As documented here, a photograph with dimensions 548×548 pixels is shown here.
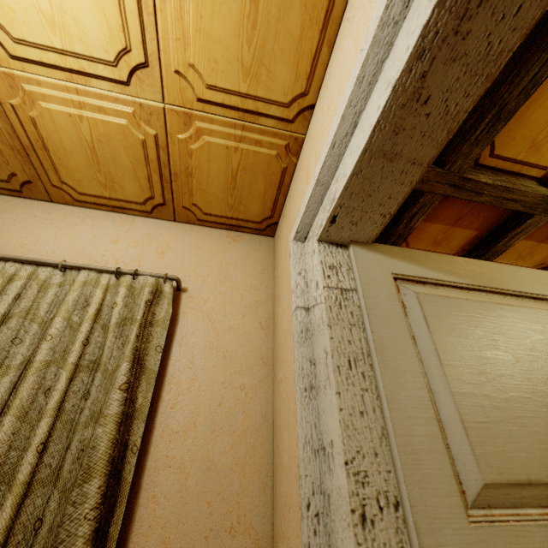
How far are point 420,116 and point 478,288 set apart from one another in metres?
0.74

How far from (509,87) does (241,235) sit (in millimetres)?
1697

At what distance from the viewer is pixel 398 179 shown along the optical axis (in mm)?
859

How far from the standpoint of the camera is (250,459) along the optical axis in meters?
1.31

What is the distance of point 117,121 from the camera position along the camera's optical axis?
149 cm

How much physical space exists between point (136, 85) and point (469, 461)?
195 centimetres

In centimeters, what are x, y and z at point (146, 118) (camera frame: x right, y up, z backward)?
(-69, 84, -148)

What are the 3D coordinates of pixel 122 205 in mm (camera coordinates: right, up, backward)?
(-1088, 487, -1961)

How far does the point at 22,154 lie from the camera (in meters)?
1.65

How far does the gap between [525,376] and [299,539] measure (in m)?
0.89

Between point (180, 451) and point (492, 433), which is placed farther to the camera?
point (180, 451)

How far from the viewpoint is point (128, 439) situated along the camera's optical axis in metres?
1.16

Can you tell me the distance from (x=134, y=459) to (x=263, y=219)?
1580 mm

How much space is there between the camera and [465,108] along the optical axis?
69 centimetres

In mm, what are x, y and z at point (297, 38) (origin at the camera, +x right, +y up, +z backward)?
(104, 1039, -1211)

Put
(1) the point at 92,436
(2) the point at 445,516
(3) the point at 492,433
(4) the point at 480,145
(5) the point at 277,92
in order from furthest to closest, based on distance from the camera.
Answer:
(4) the point at 480,145 > (5) the point at 277,92 > (1) the point at 92,436 > (3) the point at 492,433 > (2) the point at 445,516

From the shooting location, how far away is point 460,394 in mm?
788

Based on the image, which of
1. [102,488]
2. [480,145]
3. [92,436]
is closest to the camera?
[102,488]

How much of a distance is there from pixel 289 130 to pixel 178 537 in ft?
6.46

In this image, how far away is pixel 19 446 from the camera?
3.64ft

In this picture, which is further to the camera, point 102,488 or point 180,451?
point 180,451

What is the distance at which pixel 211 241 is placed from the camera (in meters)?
2.05
